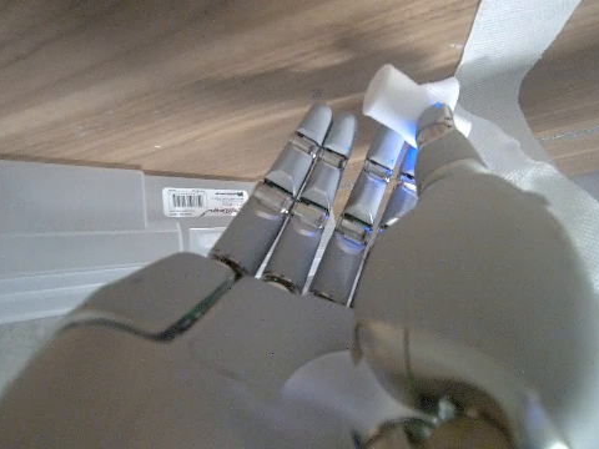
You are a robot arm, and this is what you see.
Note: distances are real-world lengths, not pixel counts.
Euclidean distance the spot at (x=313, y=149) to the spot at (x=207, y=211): 18.4 centimetres
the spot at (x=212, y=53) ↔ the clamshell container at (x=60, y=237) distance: 17.4 centimetres
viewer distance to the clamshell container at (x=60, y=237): 22.7 centimetres
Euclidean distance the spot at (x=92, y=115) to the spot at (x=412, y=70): 19.5 centimetres
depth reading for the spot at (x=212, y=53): 14.6 centimetres
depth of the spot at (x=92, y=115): 18.9 centimetres
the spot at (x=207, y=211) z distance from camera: 28.2 centimetres
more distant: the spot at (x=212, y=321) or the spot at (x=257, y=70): The spot at (x=257, y=70)
